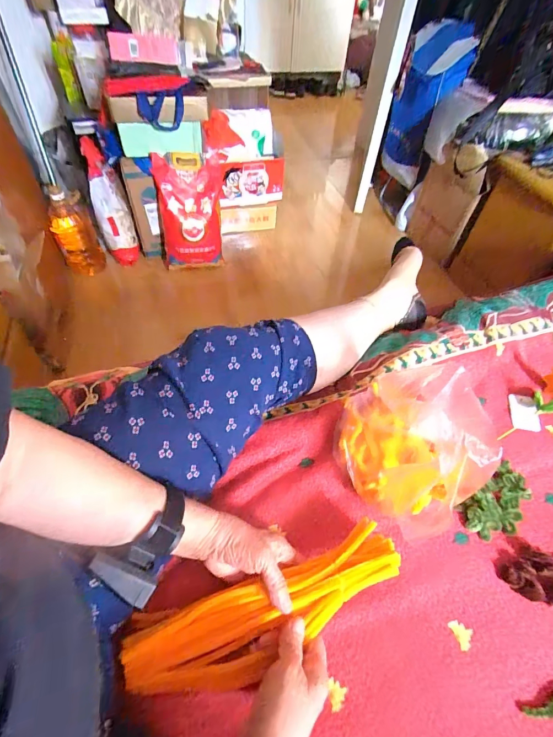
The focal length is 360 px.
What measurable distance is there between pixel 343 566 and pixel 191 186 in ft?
5.019

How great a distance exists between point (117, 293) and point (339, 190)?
1.687 m

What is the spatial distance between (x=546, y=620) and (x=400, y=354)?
37.3 centimetres

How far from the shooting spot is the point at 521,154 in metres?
1.192

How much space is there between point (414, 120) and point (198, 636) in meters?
1.866

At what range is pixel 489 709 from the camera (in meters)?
0.355

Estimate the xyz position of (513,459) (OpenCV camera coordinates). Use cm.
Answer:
(34.6, 13.3, 51.7)

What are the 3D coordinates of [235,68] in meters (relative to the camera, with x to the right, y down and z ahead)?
(-0.191, -1.408, 1.691)

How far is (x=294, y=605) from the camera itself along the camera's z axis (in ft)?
1.199

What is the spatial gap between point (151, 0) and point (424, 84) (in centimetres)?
152.6

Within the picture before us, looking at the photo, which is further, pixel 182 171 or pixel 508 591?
pixel 182 171

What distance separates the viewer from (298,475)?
1.604 feet

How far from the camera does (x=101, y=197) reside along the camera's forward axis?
145.9cm

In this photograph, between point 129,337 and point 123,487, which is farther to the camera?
point 129,337

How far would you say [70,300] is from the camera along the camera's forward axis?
5.308 ft

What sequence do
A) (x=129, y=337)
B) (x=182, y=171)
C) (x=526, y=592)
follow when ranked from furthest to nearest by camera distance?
(x=129, y=337) > (x=182, y=171) > (x=526, y=592)

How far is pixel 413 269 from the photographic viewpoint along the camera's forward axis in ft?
2.360

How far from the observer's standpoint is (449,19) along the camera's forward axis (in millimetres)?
1263

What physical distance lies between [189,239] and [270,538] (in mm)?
1371

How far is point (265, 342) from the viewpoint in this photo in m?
0.496

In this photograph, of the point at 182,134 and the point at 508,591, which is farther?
the point at 182,134

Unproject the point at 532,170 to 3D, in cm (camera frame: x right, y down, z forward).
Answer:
(83.2, -64.2, 115.5)

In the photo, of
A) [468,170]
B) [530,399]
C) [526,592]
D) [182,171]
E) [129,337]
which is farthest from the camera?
[129,337]
